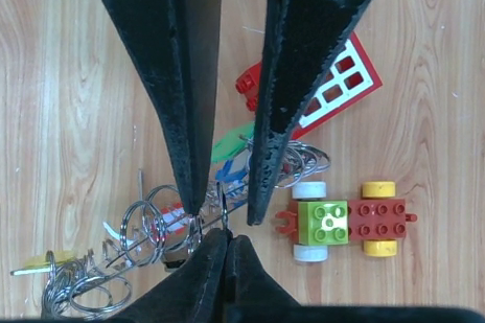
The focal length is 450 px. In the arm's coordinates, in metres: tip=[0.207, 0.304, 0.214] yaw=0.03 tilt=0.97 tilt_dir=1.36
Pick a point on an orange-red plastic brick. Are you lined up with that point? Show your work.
Orange-red plastic brick: pixel (378, 217)
Going straight down, the gripper lands at: (156, 224)
Error right in the picture ≈ 0.173 m
Error up in the picture ≈ 0.003 m
Picture right, in the arm's axes = (cos(yaw), sin(yaw)) = (cos(0.03), sin(0.03)) = (1.000, 0.030)
Picture up, in the arm's axes = (-sin(yaw), cos(yaw)) = (-0.030, 1.000)
Move = error right · picture right + error up · picture up = 0.173 · (1.000, 0.030) + 0.003 · (-0.030, 1.000) = (0.173, 0.008) m
Goal = tip + move = (0.207, 0.304) + (0.173, 0.008) = (0.380, 0.312) m
Length of the move = √(0.173² + 0.008²) = 0.173 m
Lined up (within 0.02 m)? 0.173 ≥ 0.02, so no
